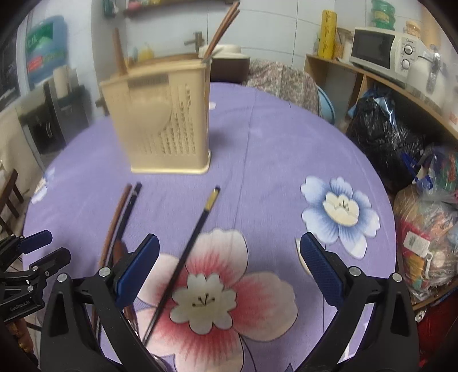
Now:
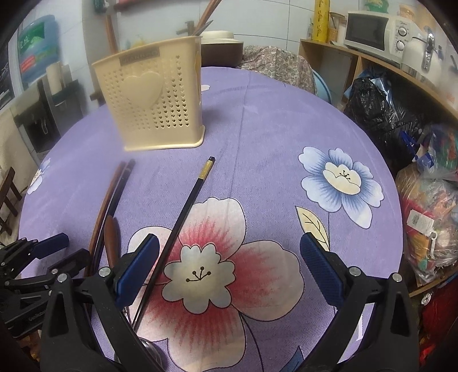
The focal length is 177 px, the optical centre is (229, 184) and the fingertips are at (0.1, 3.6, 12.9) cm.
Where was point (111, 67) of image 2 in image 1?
[119, 89]
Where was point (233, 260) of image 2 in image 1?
[235, 289]
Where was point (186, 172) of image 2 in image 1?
[192, 200]
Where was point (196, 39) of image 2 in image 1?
[206, 67]
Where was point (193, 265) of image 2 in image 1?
[198, 291]
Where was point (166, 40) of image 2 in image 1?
[175, 63]
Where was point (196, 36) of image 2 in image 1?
[206, 64]
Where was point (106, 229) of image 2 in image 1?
[115, 253]
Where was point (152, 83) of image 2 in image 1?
[160, 109]
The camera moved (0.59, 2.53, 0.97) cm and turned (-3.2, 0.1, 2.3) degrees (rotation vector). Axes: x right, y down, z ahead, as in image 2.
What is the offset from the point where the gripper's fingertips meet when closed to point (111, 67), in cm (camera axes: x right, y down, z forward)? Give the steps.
Match in image 1: (119, 89)
Lens distortion: too large to triangulate
Depth by eye ≈ 14.1 cm
Right of the camera ≈ -14.2 cm
Down from the camera ≈ -14.2 cm
From the fingertips = (right, down, depth) - fingertips = (-14.2, -14.2, 14.1) - (0.1, 3.6, 12.9) = (-14.3, -17.8, 1.2) cm
Would the fingertips close on that exact spot? no
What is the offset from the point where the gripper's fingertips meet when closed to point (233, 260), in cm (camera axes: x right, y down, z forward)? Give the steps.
Match in image 1: (235, 289)
Lens distortion: too large to triangulate
Depth by eye ≈ 14.3 cm
Right of the camera ≈ 0.3 cm
Down from the camera ≈ 6.6 cm
From the fingertips = (right, down, depth) - fingertips = (0.3, 6.6, 14.3) - (0.1, 3.6, 12.9) = (0.2, 3.0, 1.4) cm
Would the fingertips close on that exact spot? no
